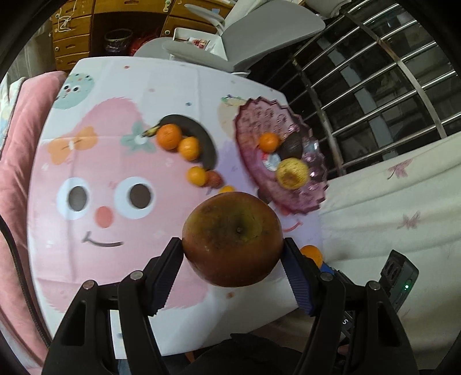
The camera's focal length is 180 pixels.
Q1. Which has less clearance from the photo's top edge, the red-brown apple or the dark banana?
A1. the dark banana

Q2. Suppose one were moved onto the camera's line of sight to the other, both keeping their distances. Which of the red-brown apple or the dark banana would be blocked?
A2. the dark banana

